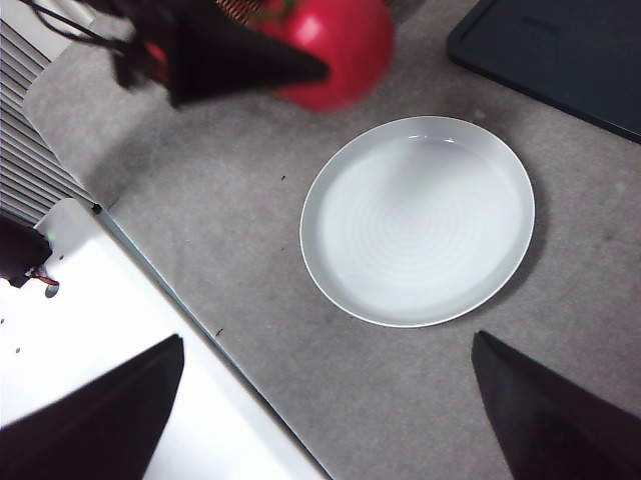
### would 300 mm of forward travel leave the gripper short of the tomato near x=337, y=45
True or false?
False

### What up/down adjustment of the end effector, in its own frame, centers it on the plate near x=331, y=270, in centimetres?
down 9

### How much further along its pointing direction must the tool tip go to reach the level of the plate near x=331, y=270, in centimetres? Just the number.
24

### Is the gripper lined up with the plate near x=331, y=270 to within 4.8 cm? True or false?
False

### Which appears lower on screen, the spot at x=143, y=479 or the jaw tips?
The spot at x=143, y=479

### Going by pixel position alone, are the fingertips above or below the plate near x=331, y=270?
Below

